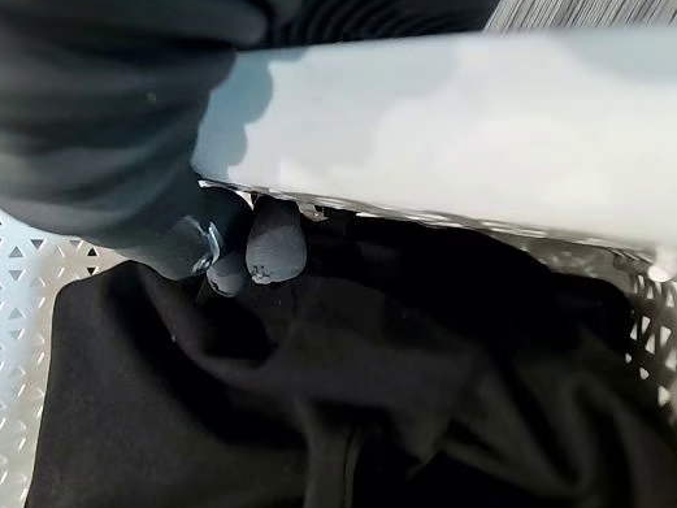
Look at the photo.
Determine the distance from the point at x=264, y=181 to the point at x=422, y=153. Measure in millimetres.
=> 31 millimetres
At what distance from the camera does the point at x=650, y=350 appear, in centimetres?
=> 12 centimetres
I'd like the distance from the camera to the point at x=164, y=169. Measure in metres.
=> 0.07 metres
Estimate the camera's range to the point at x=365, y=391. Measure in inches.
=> 5 inches
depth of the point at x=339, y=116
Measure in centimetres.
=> 7 centimetres
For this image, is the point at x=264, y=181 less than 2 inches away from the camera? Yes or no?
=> no
